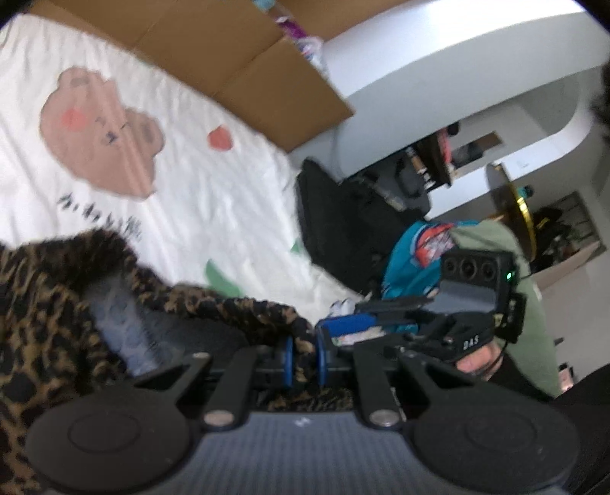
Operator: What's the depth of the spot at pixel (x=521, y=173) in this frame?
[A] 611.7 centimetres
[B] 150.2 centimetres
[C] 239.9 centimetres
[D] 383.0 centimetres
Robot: B
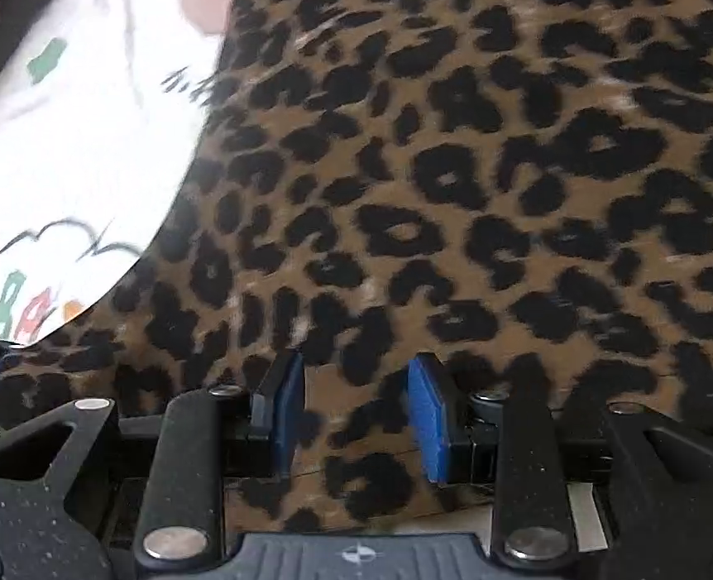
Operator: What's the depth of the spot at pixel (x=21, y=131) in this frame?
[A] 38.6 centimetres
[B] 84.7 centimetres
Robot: A
